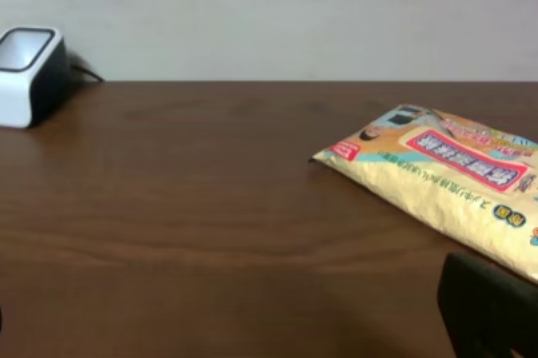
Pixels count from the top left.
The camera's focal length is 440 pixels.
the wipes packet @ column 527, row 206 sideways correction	22.9 centimeters to the right
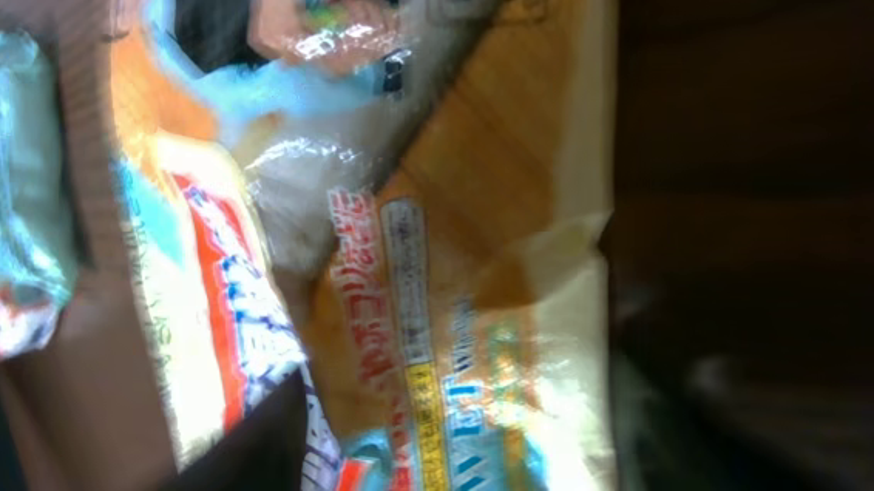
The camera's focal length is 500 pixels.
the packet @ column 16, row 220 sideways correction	19.6 centimeters to the left
